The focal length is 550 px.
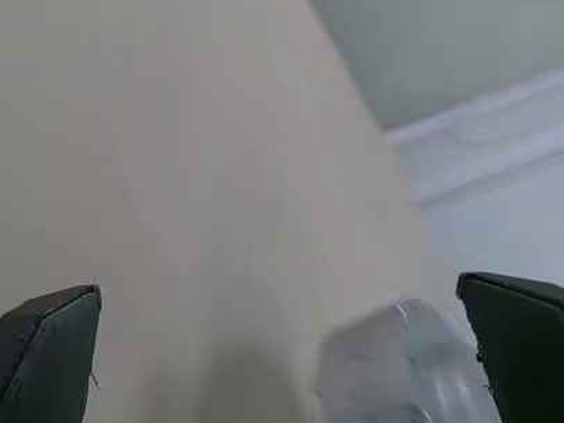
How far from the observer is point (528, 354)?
8.6 centimetres

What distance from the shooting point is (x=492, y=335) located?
96mm

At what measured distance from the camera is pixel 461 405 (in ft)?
0.49

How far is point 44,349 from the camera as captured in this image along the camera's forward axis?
0.07 metres

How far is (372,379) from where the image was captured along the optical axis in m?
0.16

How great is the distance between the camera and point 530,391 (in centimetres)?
8.5

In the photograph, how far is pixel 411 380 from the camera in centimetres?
15.4

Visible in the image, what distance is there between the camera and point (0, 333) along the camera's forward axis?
0.235 feet

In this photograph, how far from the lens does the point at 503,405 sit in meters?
0.09
